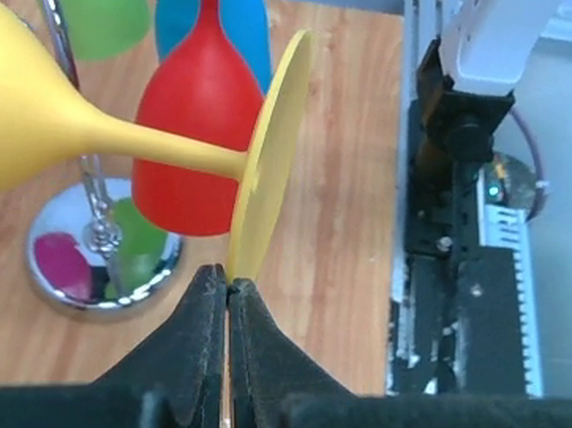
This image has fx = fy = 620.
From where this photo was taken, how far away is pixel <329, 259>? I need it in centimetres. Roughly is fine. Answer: About 58 centimetres.
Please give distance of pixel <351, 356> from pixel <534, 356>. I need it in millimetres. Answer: Roughly 159 millimetres in a straight line.
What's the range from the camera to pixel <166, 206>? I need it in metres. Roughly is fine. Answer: Depth: 0.35 metres.
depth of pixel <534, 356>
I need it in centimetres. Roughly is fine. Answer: It's about 55 centimetres away.
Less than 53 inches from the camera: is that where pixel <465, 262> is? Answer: yep
